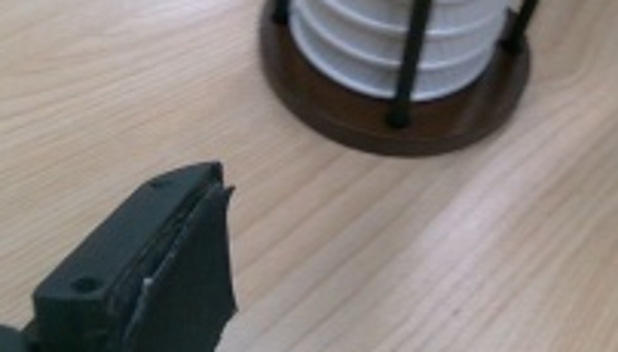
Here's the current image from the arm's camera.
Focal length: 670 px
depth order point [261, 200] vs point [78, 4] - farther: Point [78, 4].
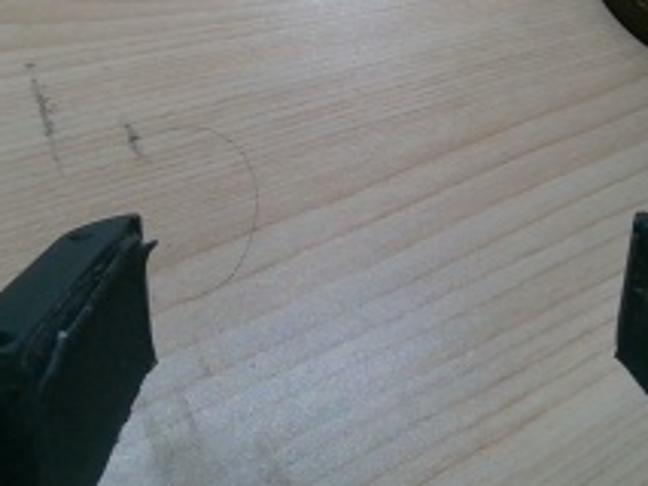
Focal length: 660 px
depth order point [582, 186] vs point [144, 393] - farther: Point [582, 186].
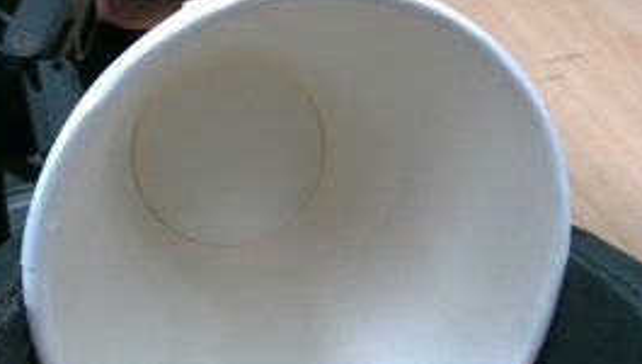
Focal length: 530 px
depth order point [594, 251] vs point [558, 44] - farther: Point [558, 44].
